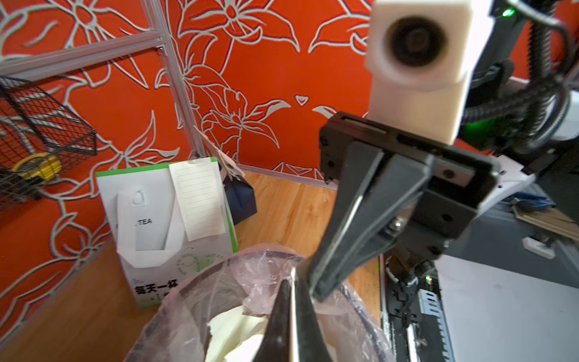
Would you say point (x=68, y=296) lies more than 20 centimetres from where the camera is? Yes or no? yes
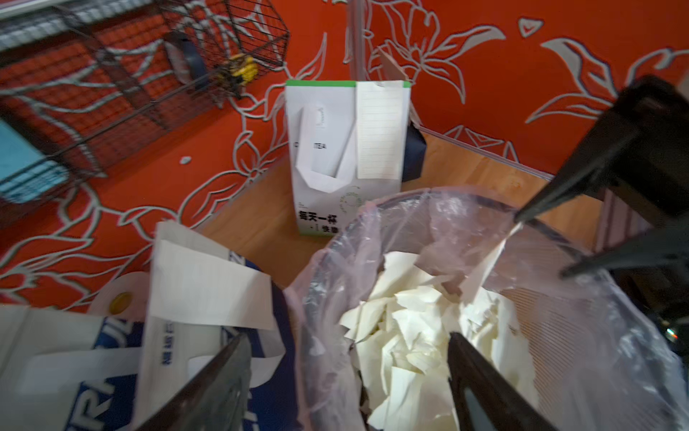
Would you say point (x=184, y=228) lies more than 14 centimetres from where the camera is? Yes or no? yes
